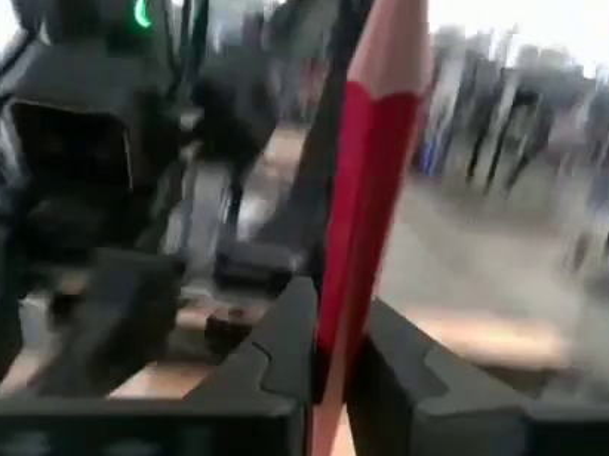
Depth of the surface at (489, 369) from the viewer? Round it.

That's 57 cm.

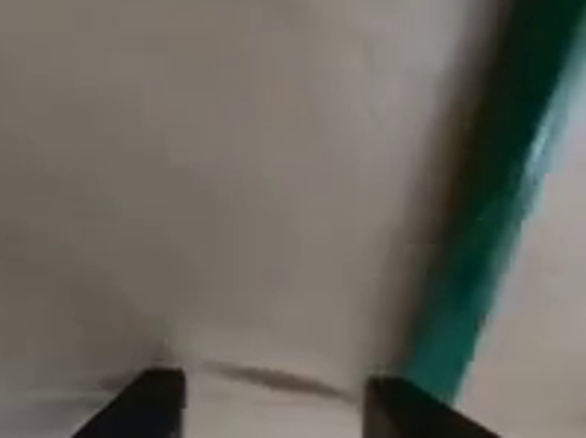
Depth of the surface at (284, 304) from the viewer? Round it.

That's 11 cm.

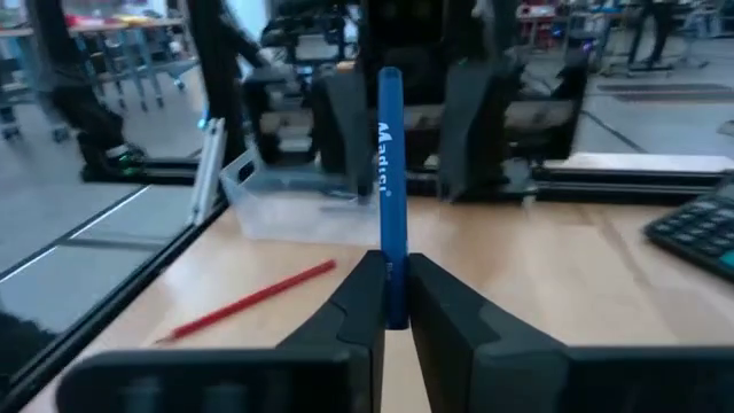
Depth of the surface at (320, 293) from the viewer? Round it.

That's 35 cm.

